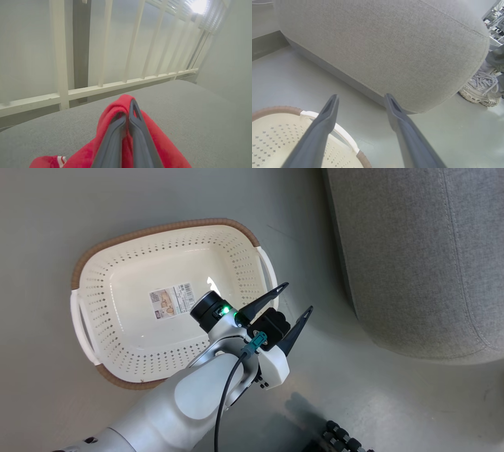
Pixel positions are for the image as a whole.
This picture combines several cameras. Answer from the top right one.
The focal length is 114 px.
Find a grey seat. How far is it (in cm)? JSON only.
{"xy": [389, 47], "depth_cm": 23.3}
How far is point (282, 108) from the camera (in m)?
0.181
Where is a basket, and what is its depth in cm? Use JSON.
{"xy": [261, 140], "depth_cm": 19.2}
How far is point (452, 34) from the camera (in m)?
0.195
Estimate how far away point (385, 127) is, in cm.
39.3
